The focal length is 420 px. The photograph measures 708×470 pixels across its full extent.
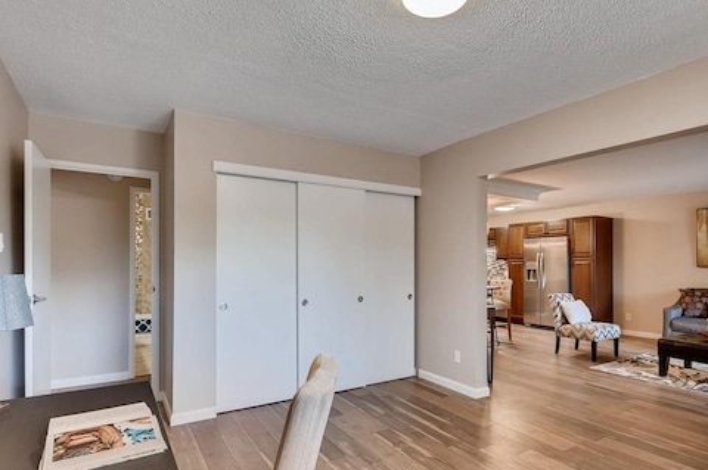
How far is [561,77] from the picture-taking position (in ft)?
8.22

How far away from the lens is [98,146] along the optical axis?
3520 mm

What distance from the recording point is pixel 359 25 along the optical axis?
2.07 meters

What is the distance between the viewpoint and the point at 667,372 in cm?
419

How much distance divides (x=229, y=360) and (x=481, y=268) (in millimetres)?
2287

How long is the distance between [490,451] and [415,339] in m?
1.84

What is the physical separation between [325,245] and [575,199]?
16.8 ft

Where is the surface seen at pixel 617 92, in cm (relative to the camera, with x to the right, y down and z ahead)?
(168, -90, 262)

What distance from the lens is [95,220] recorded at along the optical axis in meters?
4.29

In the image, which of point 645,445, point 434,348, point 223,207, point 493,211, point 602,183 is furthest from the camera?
point 493,211

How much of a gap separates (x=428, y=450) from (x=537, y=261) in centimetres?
588

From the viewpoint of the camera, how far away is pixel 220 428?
9.97ft

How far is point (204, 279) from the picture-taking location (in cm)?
326

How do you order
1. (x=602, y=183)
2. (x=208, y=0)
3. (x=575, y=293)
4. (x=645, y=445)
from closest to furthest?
(x=208, y=0), (x=645, y=445), (x=602, y=183), (x=575, y=293)

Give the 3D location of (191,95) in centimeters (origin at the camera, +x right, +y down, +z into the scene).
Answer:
(-109, -94, 296)

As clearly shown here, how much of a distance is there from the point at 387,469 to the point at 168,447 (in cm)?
161

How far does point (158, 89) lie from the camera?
2.86 metres

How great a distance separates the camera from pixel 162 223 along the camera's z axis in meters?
3.67

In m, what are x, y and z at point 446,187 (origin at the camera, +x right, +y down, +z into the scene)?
(0.91, -0.45, 4.07)

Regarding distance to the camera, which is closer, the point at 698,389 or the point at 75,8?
the point at 75,8

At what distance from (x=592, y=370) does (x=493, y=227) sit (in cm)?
474

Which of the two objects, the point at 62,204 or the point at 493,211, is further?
the point at 493,211

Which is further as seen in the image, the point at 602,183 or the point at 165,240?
the point at 602,183
